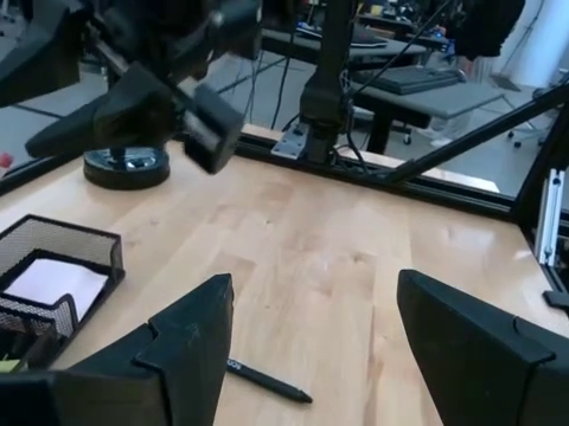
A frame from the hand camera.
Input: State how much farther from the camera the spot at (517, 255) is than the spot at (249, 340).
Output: 209 mm.
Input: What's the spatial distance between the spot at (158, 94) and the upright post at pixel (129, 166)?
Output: 367 mm.
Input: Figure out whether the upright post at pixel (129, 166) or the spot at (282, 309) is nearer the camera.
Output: The spot at (282, 309).
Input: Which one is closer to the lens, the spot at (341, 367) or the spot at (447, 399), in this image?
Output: The spot at (447, 399).
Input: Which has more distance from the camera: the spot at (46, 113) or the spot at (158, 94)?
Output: The spot at (46, 113).
